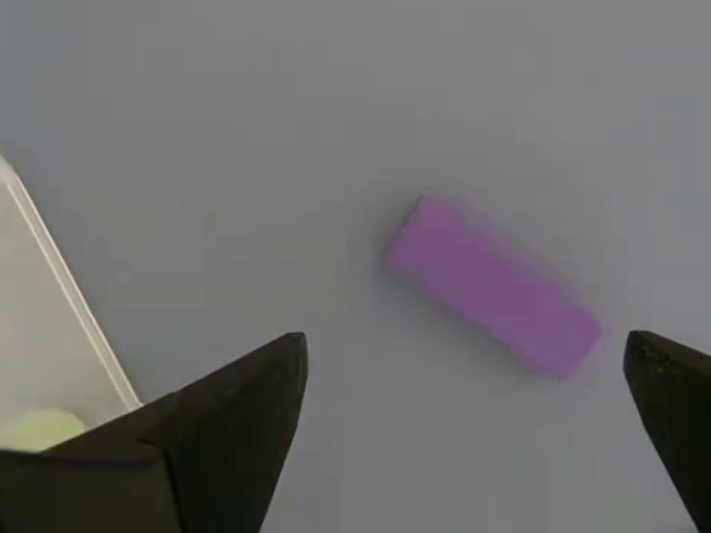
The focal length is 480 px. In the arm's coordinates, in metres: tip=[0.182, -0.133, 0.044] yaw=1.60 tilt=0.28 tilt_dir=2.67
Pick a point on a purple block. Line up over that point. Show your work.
Purple block: pixel (492, 289)
Where the gripper would land: (430, 309)
Error right in the image ≈ 0.019 m
Error up in the image ≈ 0.006 m
Image right, in the arm's axes = (cos(yaw), sin(yaw)) = (cos(1.60), sin(1.60)) = (-0.029, 1.000)
Image up, in the arm's axes = (-sin(yaw), cos(yaw)) = (-1.000, -0.029)
Move = error right · image right + error up · image up = 0.019 · (-0.029, 1.000) + 0.006 · (-1.000, -0.029) = (-0.007, 0.019) m
New position = tip + move = (0.182, -0.133) + (-0.007, 0.019) = (0.175, -0.114) m
Length of the move = √((-0.007)² + 0.019²) = 0.02025 m
Lined up before moving (within 0.02 m)? 0.02025 ≥ 0.02, so no
